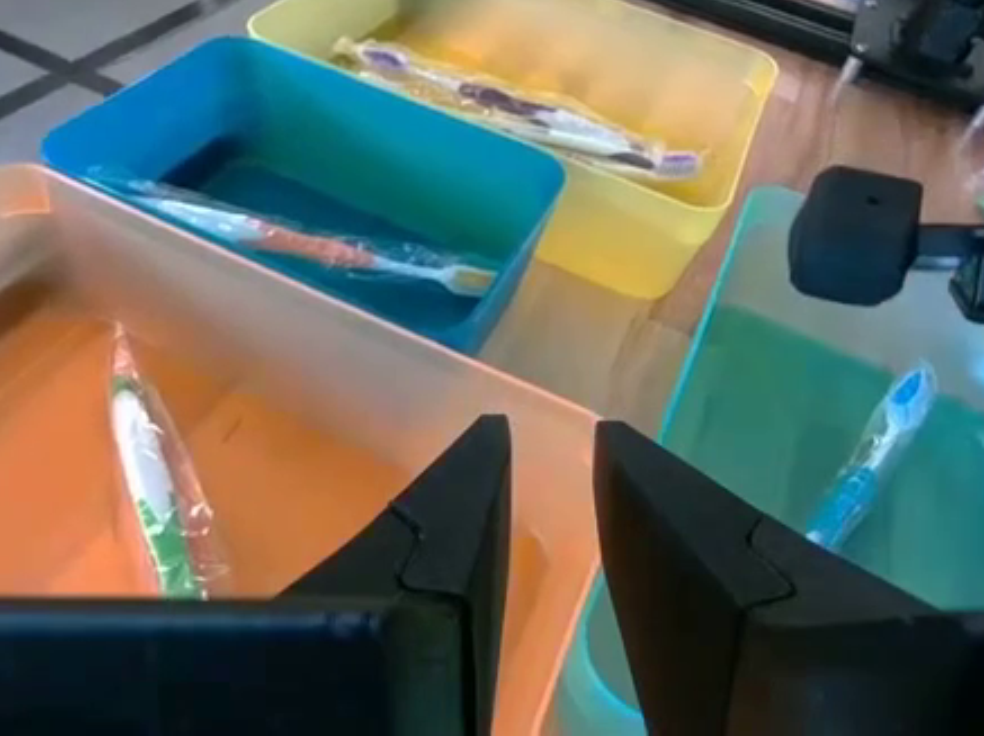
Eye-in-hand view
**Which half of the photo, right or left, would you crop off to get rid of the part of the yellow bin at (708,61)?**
right

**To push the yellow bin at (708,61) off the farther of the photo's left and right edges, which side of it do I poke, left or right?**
right

